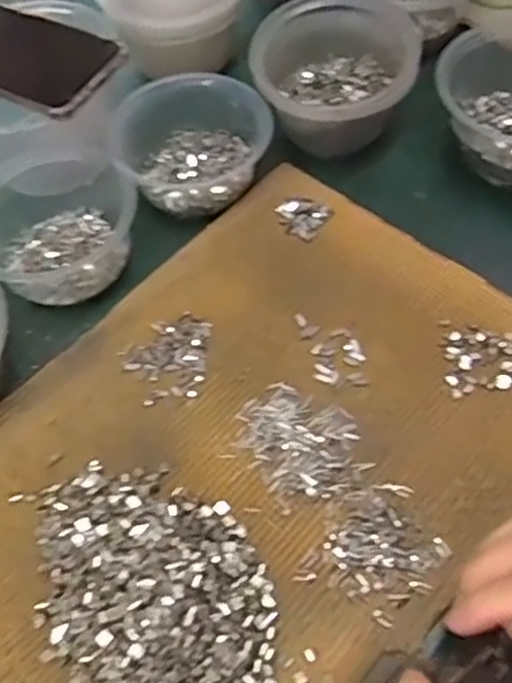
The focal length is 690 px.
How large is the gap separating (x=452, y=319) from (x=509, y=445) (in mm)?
85

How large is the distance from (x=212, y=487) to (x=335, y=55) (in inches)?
13.77

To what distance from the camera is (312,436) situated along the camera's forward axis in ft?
1.30

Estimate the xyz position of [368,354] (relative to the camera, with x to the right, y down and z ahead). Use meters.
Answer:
(0.067, 0.008, 0.421)

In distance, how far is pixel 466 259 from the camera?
0.50 meters

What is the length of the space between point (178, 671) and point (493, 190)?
1.244 ft

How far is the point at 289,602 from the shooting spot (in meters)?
0.35

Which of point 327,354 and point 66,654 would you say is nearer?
point 66,654

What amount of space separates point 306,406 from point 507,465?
11.3cm

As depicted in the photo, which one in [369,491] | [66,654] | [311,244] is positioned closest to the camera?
[66,654]

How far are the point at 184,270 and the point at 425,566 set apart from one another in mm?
239

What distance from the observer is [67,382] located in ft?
1.40

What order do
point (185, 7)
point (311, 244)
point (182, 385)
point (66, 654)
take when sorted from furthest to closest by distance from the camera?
point (185, 7), point (311, 244), point (182, 385), point (66, 654)

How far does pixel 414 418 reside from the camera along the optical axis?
39.8 centimetres

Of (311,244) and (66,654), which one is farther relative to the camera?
(311,244)

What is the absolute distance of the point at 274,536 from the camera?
0.37 metres

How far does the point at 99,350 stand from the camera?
0.44m

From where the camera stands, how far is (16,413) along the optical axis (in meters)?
0.42

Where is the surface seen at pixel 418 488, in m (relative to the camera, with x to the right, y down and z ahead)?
(0.087, 0.079, 0.377)

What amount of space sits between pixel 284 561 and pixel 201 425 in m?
0.09

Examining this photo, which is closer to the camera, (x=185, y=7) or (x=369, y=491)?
(x=369, y=491)

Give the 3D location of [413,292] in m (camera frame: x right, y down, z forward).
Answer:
(0.100, -0.032, 0.443)

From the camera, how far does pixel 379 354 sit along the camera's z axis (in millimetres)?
420
